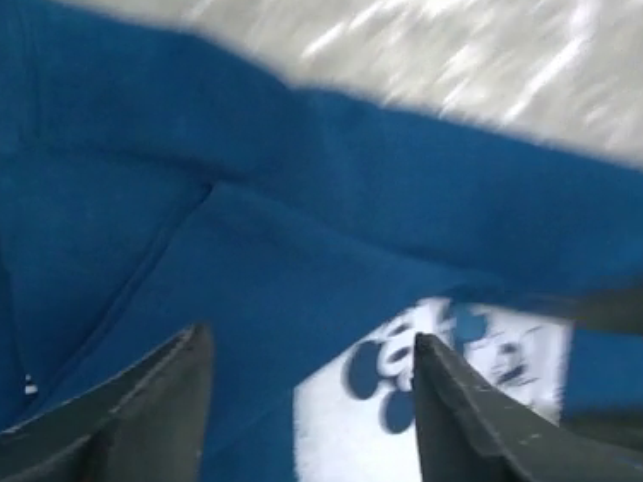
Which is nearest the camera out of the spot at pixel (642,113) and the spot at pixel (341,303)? the spot at pixel (341,303)
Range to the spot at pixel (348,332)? 29.9 cm
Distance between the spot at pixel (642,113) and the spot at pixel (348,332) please 25.4 cm
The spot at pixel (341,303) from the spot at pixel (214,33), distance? 12.4 cm
